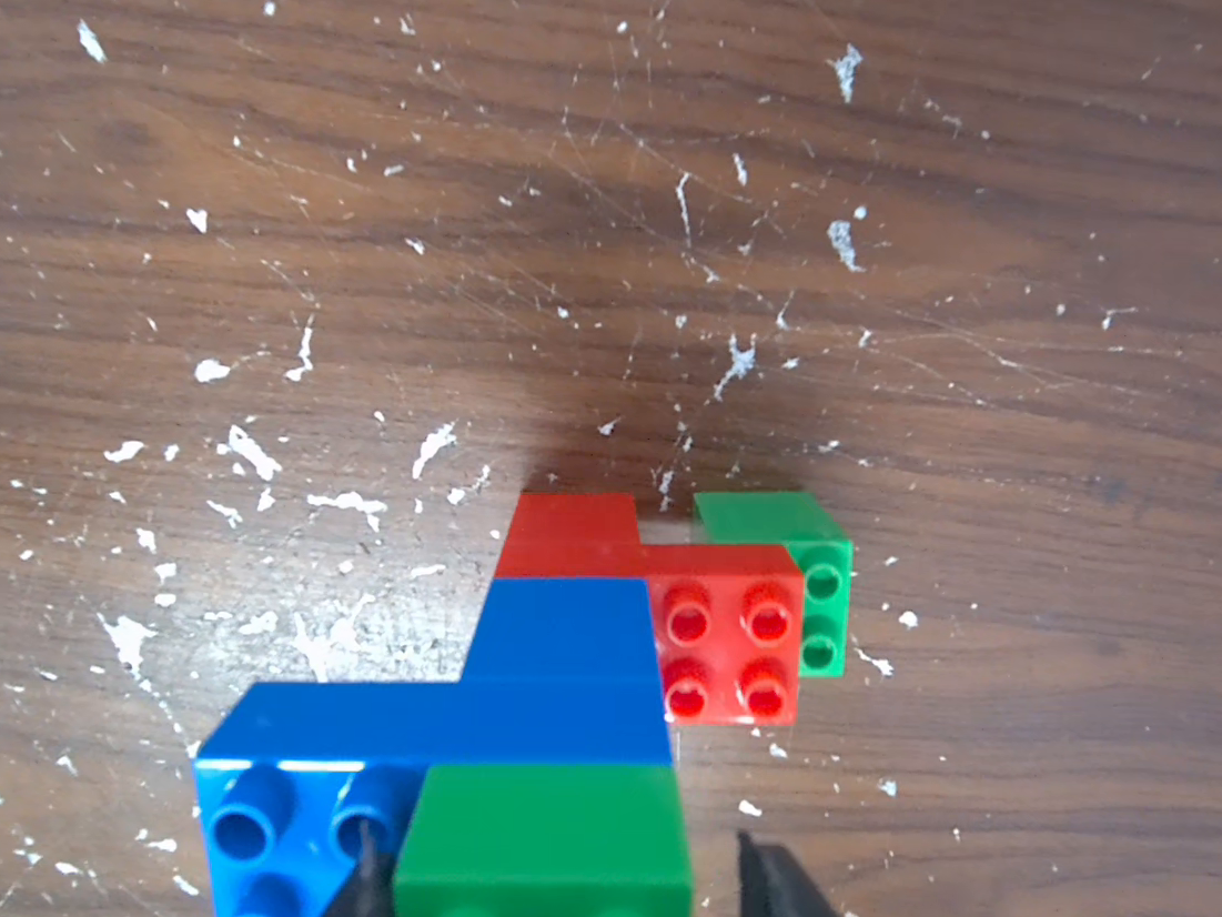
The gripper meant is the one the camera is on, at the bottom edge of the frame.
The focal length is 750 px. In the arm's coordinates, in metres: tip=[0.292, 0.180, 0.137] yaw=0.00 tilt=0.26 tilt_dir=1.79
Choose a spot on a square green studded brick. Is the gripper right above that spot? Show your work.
Square green studded brick: at (547, 854)
Going straight down, the gripper lands at: (556, 900)
Error right in the picture: about 0.000 m
Error up in the picture: about 0.017 m
Picture right, in the arm's axes = (cos(yaw), sin(yaw)) = (cos(0.00), sin(0.00)) = (1.000, 0.000)
Picture up, in the arm's axes = (-sin(yaw), cos(yaw)) = (0.000, 1.000)
Move = error right * picture right + error up * picture up = 0.000 * (1.000, 0.000) + 0.017 * (0.000, 1.000) = (0.000, 0.017) m
Goal = tip + move = (0.292, 0.180) + (0.000, 0.017) = (0.292, 0.197) m
Length of the move = sqrt(0.000^2 + 0.017^2) = 0.017 m
Lined up (within 0.02 m)? 0.017 < 0.02, so yes
